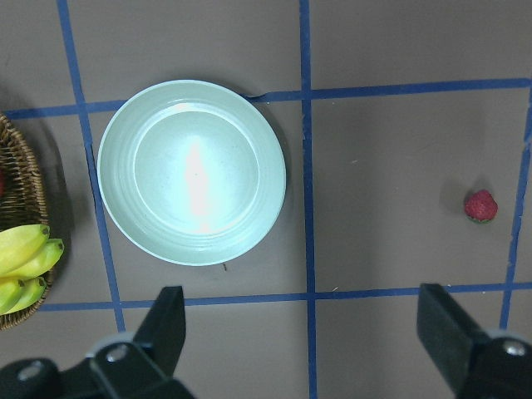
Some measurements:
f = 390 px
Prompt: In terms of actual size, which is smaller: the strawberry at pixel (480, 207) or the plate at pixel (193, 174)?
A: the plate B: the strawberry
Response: B

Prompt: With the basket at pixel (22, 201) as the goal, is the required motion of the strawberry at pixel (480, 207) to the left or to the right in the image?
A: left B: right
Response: A

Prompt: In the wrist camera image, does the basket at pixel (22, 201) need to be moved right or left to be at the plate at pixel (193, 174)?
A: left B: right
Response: B

